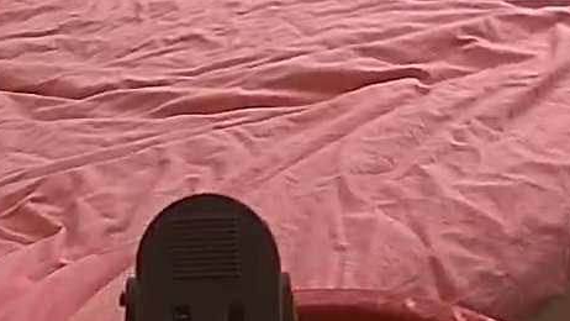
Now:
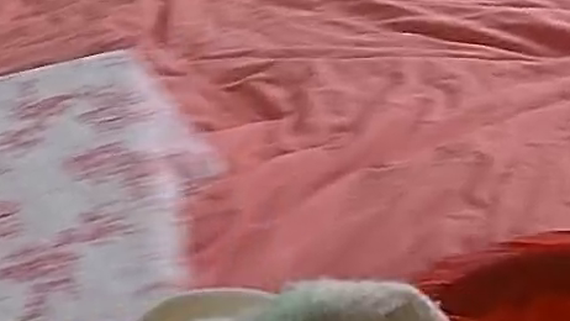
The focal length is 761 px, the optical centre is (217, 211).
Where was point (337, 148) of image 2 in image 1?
[108, 251]
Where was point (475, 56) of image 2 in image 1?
[242, 121]
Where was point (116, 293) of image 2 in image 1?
out of view
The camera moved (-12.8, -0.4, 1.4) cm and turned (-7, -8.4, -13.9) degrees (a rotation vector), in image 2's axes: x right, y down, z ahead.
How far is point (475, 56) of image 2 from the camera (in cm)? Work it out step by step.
In image 1: (242, 121)
Lens distortion: too large to triangulate
Depth ≈ 98.2 cm
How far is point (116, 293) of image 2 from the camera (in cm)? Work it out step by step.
In image 1: out of view, so can't triangulate
Depth ≈ 34.2 cm
